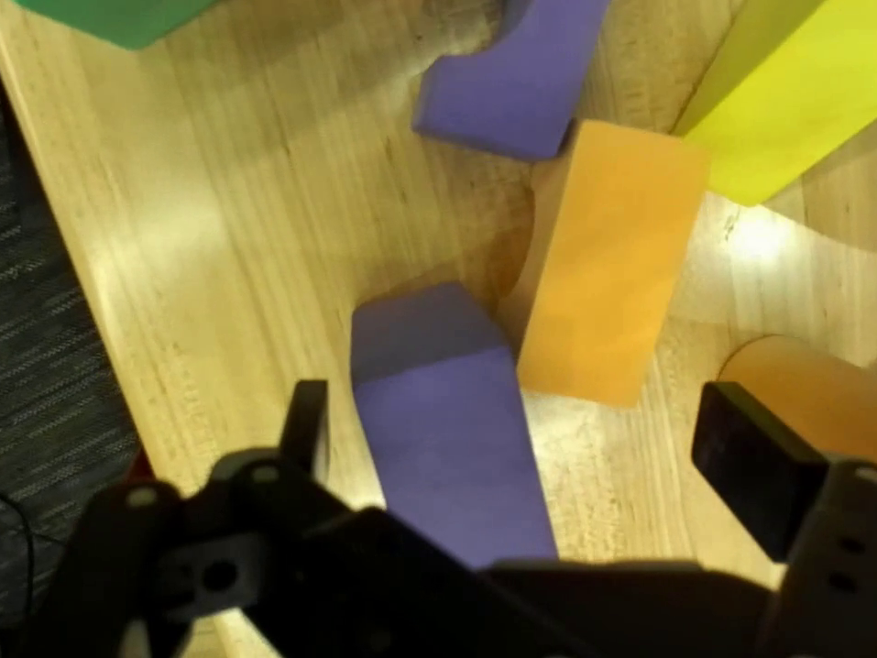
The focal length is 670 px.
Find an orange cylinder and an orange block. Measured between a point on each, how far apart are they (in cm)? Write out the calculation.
Orange cylinder: pixel (828, 403), depth: about 19.5 cm
Orange block: pixel (614, 266), depth: about 18.8 cm
Offset in the image plane: about 7.6 cm
Depth offset = 19.5 - 18.8 = 0.7 cm
Straight-line distance = sqrt(offset in the image plane^2 + depth offset^2) = sqrt(7.6^2 + 0.7^2) = 7.6 cm
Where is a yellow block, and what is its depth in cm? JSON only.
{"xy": [802, 101], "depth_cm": 18.5}
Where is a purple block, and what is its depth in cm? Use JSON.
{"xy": [449, 449], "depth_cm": 15.9}
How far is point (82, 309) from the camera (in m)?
1.151
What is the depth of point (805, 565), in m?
0.086
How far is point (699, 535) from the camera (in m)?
0.260
